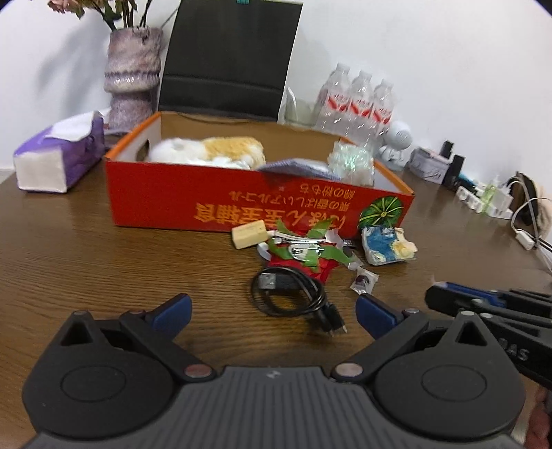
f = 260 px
Operator: Give me the width of the tan eraser block, please. (Unit: inches) Digits only.
Robot: 0.9
Operator: Give the true size of the tan eraser block along its longest axis. (Unit: inches) Digits only.
Robot: 1.3
Operator: I'm trying to figure out if the blue snack pack or the red cardboard box @ (207, 204) is closer to the camera. Which?
Robot: red cardboard box
Operator: Tell me how far into the scene the purple tissue box @ (59, 159) sits, measured from the camera. (Unit: inches) Digits only.
Robot: 8.7
